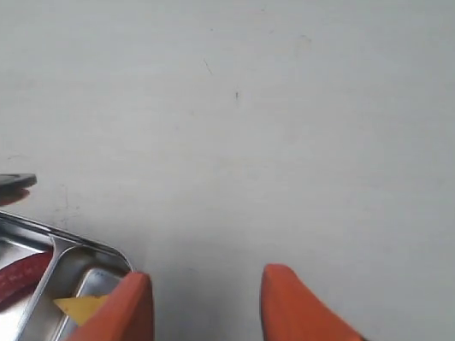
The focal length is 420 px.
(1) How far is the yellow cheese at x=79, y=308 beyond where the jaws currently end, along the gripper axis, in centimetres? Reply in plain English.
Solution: The fingertips would draw level with the yellow cheese at x=79, y=308 after a forward move of 24.6 centimetres.
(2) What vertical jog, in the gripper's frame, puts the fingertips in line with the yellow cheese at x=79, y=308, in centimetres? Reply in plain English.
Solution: The TCP, moving up or down in the end effector's frame to center on the yellow cheese at x=79, y=308, needs to go 18.2 centimetres down.
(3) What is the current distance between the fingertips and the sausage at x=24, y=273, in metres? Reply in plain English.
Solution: Distance from the claw tips to the sausage at x=24, y=273 is estimated at 0.355 metres.
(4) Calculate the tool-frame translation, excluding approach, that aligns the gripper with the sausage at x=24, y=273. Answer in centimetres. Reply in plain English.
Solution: To line the gripper up with the sausage at x=24, y=273 in its own frame, it should move 17.8 centimetres left and 15.4 centimetres down.
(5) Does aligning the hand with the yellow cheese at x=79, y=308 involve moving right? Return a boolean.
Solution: false
